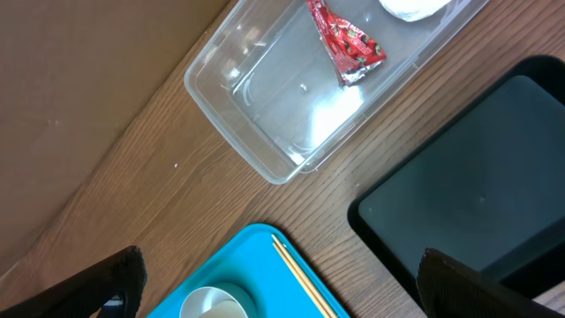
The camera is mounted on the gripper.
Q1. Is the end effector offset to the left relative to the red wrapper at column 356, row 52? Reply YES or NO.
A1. YES

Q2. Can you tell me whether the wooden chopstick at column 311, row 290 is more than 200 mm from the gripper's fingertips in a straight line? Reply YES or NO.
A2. YES

